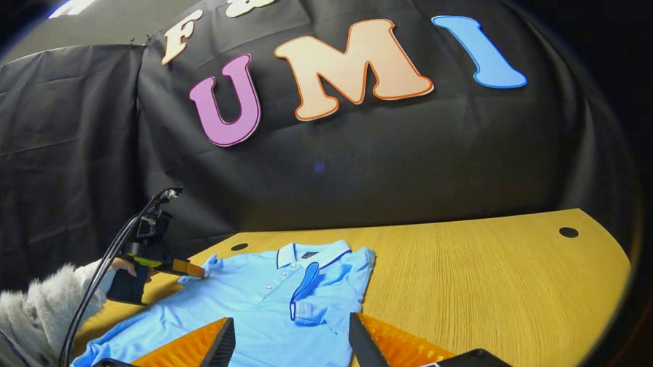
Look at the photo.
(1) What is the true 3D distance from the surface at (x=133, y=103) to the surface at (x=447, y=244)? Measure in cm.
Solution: 131.5 cm
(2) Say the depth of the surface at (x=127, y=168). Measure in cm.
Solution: Maybe 73.6 cm.
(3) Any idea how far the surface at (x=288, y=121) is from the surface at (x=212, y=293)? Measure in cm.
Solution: Approximately 52.5 cm.
